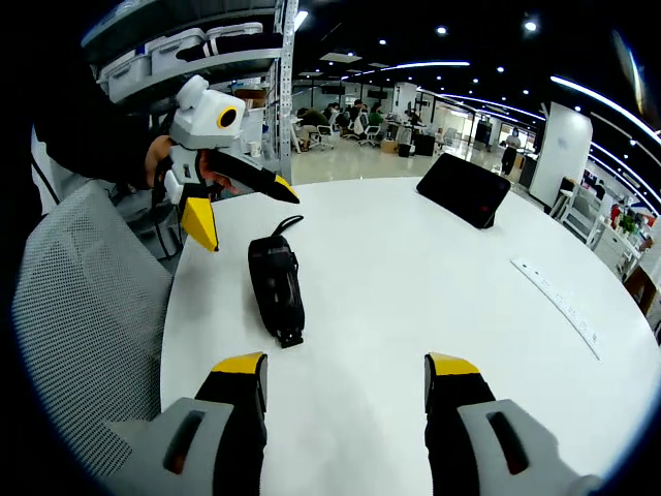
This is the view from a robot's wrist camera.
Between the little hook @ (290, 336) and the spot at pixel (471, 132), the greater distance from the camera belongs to the spot at pixel (471, 132).
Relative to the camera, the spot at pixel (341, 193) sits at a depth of fifty-three centimetres.
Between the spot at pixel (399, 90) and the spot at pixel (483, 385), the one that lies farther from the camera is the spot at pixel (399, 90).
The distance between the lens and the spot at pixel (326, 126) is three hundred ninety-five centimetres.
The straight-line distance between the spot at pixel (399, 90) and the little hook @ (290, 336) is six hundred fifty-six centimetres.
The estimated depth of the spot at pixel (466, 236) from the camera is forty centimetres.
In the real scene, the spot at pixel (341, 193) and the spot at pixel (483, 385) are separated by fifty-one centimetres, point to point.
